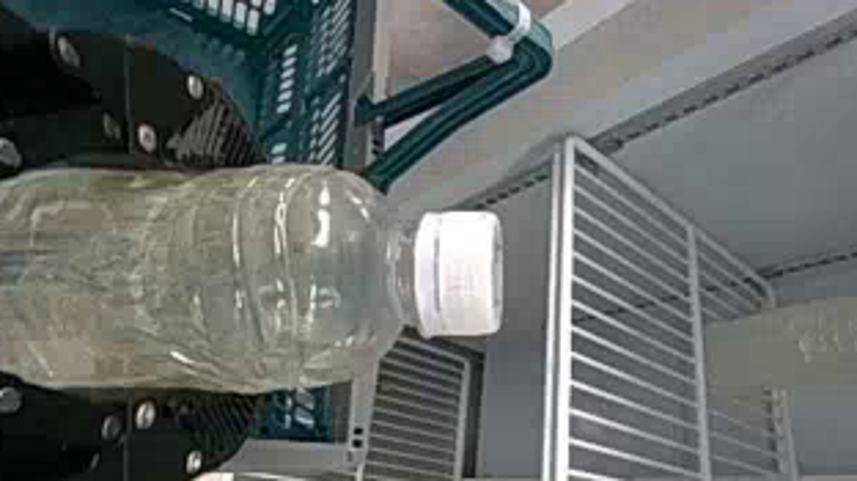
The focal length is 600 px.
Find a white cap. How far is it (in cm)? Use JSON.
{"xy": [460, 237], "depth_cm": 14.0}
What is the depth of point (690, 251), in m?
0.496
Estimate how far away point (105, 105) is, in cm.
12.3
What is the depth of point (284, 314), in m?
0.132
